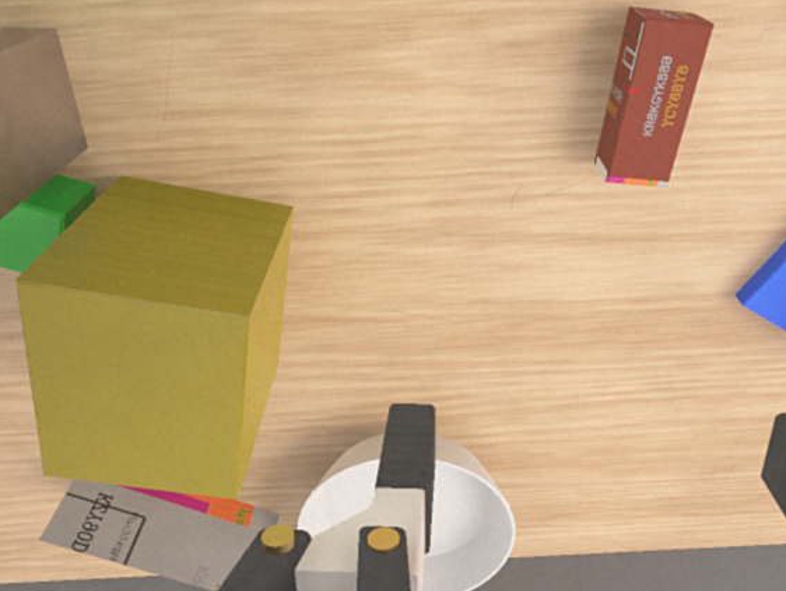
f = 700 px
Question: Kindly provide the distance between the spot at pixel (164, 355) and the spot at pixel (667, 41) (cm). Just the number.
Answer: 17.6

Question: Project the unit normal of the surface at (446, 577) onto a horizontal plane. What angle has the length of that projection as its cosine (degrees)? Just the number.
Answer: 19

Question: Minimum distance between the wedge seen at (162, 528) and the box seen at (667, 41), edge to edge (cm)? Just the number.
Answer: 22.7

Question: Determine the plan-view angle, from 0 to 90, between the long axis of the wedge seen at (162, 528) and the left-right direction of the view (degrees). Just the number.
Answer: 26

